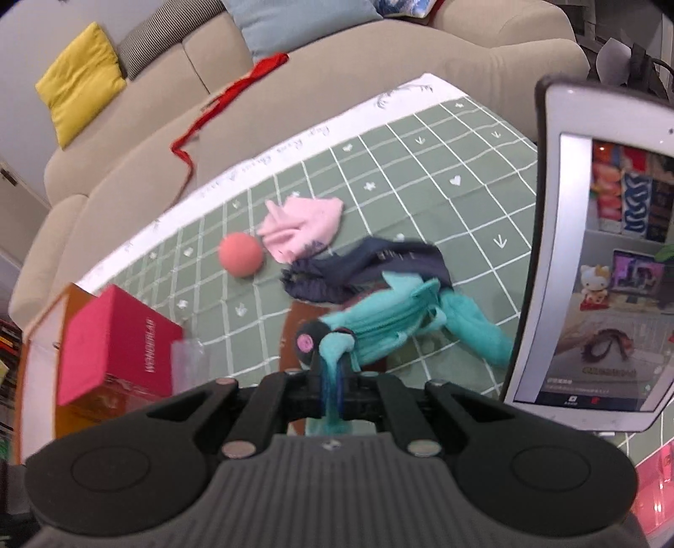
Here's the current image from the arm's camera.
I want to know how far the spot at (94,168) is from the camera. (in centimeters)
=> 102.8 centimeters
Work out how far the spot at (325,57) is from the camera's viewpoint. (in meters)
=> 0.674 meters
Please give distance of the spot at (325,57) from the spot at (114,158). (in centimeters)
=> 97.5 centimeters
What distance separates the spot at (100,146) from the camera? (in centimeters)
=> 97.9 centimeters
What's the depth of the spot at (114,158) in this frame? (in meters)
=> 1.020 meters
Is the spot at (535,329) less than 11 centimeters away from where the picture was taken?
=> nope
